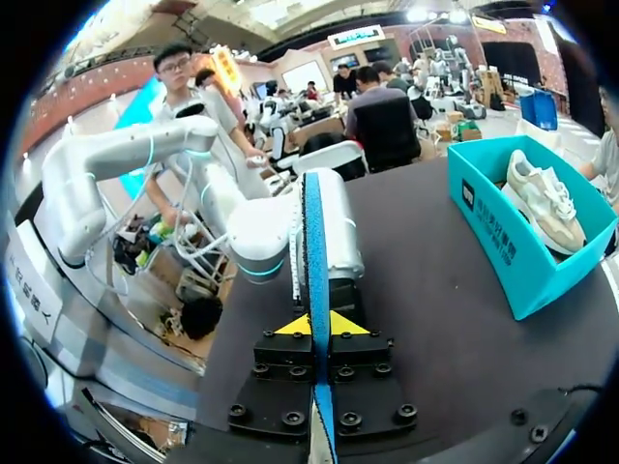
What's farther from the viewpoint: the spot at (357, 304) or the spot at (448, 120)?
That's the spot at (448, 120).
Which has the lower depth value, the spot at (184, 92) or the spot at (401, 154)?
Pretty sure it's the spot at (184, 92).
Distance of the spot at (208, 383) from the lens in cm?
The depth is 33 centimetres.
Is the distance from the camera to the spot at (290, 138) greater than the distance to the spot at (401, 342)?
yes
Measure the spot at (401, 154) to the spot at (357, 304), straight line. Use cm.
They're about 155 centimetres apart.
